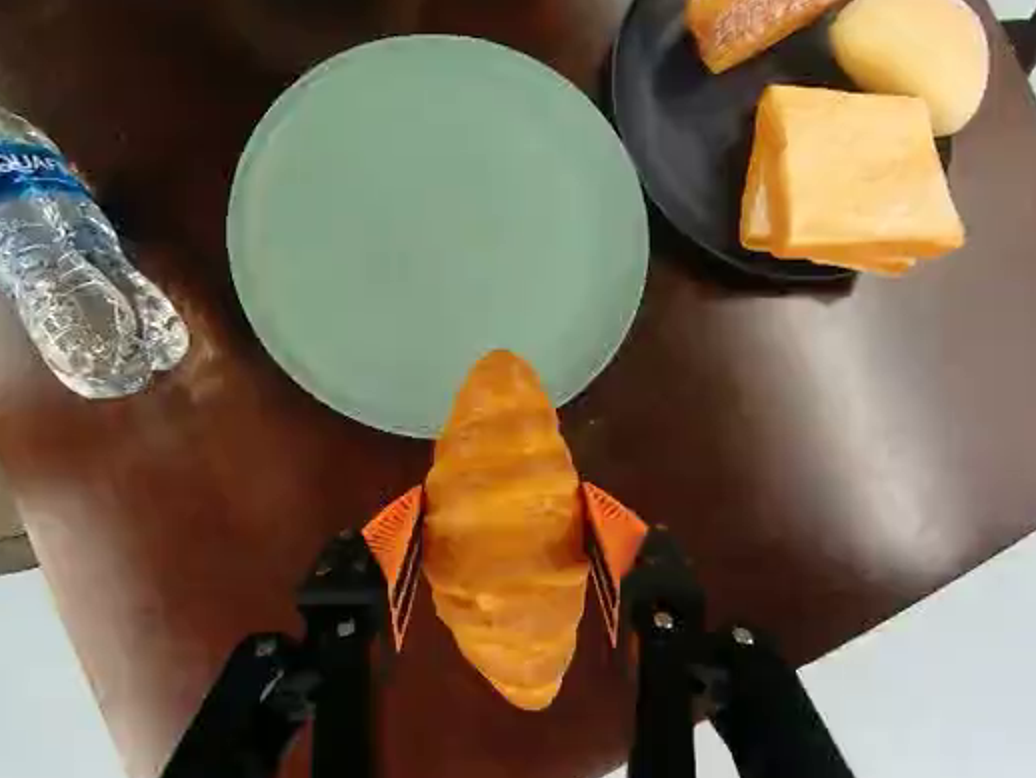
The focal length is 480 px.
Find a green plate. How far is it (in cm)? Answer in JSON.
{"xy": [435, 229], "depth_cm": 30.5}
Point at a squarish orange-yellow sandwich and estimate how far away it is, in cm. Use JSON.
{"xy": [851, 181], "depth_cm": 28.9}
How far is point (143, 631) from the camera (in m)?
0.28
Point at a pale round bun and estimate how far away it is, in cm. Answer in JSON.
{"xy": [911, 51], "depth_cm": 29.5}
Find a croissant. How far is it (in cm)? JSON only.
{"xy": [509, 539], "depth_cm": 16.7}
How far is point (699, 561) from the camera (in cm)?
31.4
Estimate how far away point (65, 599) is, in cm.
27.5
